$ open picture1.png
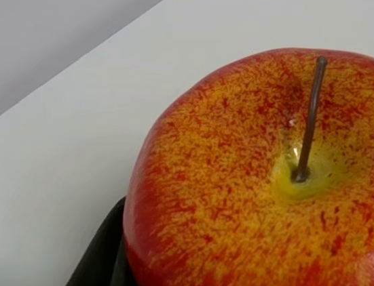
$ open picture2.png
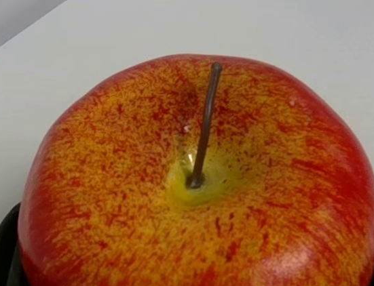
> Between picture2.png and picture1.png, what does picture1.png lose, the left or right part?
Right.
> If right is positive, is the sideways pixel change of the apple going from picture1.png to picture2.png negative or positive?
Negative.
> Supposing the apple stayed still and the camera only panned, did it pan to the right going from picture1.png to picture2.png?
Yes.
